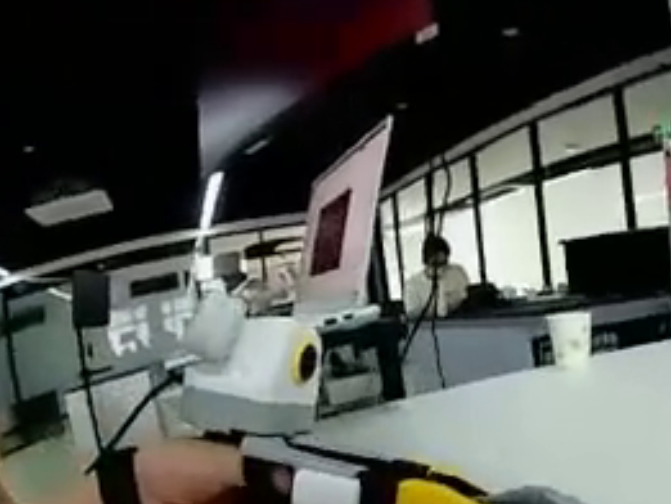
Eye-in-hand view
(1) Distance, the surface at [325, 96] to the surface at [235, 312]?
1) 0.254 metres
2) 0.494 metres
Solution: 2)
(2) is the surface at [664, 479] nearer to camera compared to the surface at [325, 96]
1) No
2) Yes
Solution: 2)
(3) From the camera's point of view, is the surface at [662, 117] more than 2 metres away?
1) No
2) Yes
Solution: 2)
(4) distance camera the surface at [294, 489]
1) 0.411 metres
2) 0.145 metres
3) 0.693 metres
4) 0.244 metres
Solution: 4)
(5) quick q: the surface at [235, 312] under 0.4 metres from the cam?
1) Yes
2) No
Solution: 1)
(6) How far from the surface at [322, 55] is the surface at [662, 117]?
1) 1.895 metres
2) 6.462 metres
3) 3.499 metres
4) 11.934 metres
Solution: 3)
